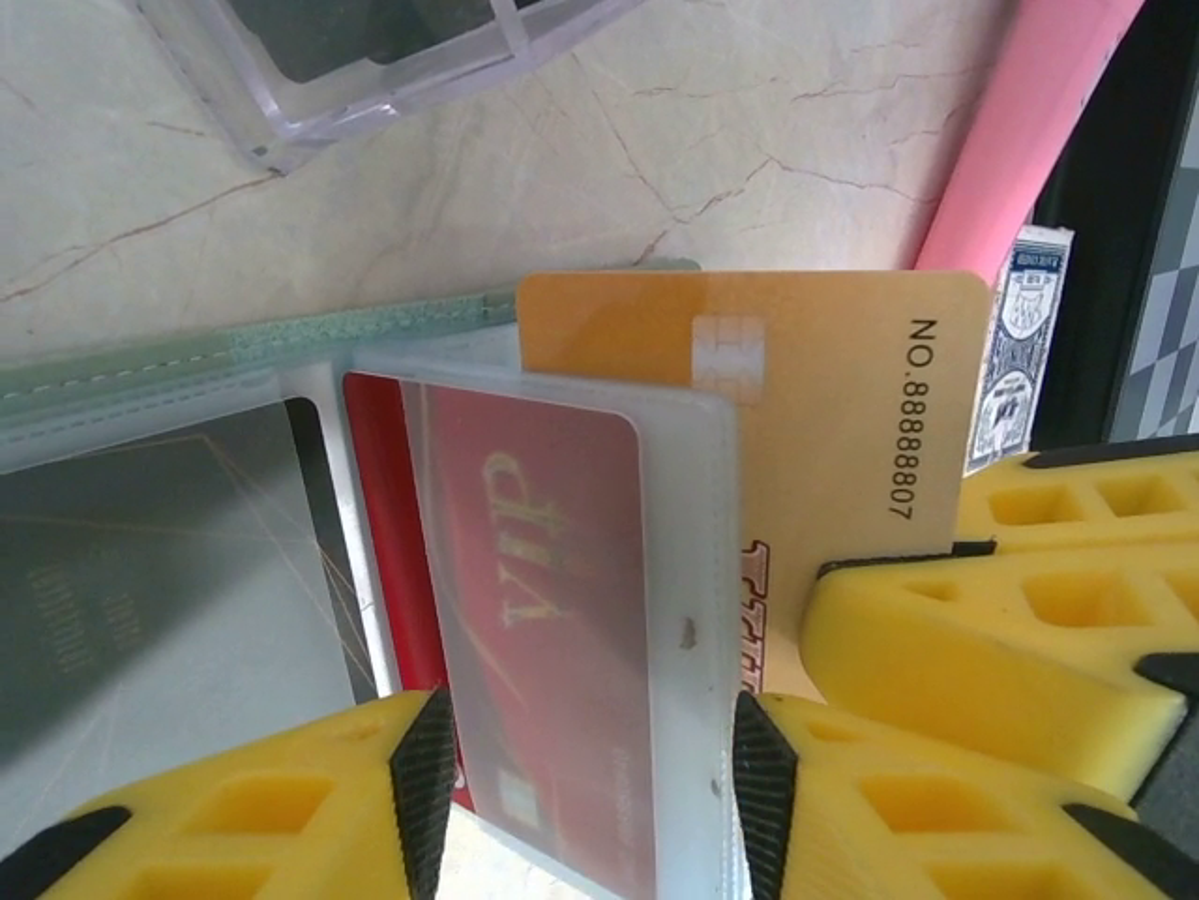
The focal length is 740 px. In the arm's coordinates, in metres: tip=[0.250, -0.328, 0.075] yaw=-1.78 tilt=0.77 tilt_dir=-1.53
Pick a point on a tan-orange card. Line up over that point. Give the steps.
Tan-orange card: at (847, 370)
Going straight down, the gripper lands at: (483, 655)
Error right in the picture ≈ 0.026 m
Error up in the picture ≈ 0.044 m
Picture right, in the arm's axes = (cos(yaw), sin(yaw)) = (cos(-1.78), sin(-1.78)) = (-0.208, -0.978)
Picture up, in the arm's axes = (-sin(yaw), cos(yaw)) = (0.978, -0.208)
Move = error right * picture right + error up * picture up = 0.026 * (-0.208, -0.978) + 0.044 * (0.978, -0.208) = (0.038, -0.035) m
Target = tip + move = (0.250, -0.328) + (0.038, -0.035) = (0.288, -0.363) m
Distance to move = sqrt(0.038^2 + (-0.035)^2) = 0.052 m
Lined up already (within 0.02 m)? 0.052 >= 0.02, so no
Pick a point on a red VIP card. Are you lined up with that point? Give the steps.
Red VIP card: at (531, 501)
Going straight down, the gripper lands at: (483, 655)
Error right in the picture ≈ 0.003 m
Error up in the picture ≈ 0.026 m
Picture right, in the arm's axes = (cos(yaw), sin(yaw)) = (cos(-1.78), sin(-1.78)) = (-0.208, -0.978)
Picture up, in the arm's axes = (-sin(yaw), cos(yaw)) = (0.978, -0.208)
Move = error right * picture right + error up * picture up = 0.003 * (-0.208, -0.978) + 0.026 * (0.978, -0.208) = (0.025, -0.008) m
Target = tip + move = (0.250, -0.328) + (0.025, -0.008) = (0.275, -0.336) m
Distance to move = sqrt(0.025^2 + (-0.008)^2) = 0.026 m
Lined up (within 0.02 m)? 0.026 >= 0.02, so no
